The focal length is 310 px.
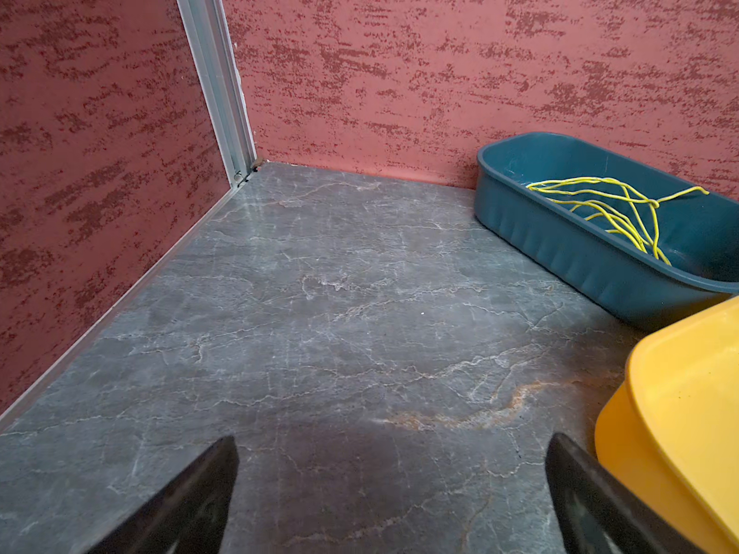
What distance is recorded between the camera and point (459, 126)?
39.0cm

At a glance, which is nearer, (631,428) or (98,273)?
(631,428)

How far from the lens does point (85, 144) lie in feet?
0.92

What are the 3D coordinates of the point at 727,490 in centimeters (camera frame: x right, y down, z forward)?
(20.4, 11.3, 16.4)

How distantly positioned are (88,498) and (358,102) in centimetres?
41.0

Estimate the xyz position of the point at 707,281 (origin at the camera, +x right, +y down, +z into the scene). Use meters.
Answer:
(0.223, 0.003, 0.190)

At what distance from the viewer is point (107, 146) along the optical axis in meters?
0.30

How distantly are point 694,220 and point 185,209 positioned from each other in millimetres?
558

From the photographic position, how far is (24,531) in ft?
0.54

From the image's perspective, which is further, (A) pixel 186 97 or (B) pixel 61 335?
(A) pixel 186 97

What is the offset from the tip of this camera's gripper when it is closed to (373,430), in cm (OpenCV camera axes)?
(-0.3, 3.8, 9.9)

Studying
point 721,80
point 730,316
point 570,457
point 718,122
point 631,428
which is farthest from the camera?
point 718,122

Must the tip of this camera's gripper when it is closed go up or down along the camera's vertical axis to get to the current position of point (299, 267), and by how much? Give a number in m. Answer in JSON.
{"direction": "up", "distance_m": 0.059}

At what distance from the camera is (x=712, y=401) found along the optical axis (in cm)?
19.7

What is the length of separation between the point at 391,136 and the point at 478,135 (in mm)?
114

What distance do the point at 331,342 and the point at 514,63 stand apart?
13.47 inches

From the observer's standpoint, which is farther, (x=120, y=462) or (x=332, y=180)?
(x=332, y=180)

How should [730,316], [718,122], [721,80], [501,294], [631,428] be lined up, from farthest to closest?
[718,122]
[721,80]
[501,294]
[730,316]
[631,428]

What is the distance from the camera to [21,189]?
9.52 inches

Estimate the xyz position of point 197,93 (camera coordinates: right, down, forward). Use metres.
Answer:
(-0.206, -0.207, 0.392)

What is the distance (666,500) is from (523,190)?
218 mm

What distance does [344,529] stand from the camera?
160 mm

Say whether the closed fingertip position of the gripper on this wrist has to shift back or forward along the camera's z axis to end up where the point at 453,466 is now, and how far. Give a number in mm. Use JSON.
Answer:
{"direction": "forward", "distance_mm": 84}

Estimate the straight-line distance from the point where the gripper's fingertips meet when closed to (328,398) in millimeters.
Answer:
120

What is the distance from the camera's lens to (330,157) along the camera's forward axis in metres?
0.46

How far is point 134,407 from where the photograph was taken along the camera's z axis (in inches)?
8.08

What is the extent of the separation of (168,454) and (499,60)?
438 mm
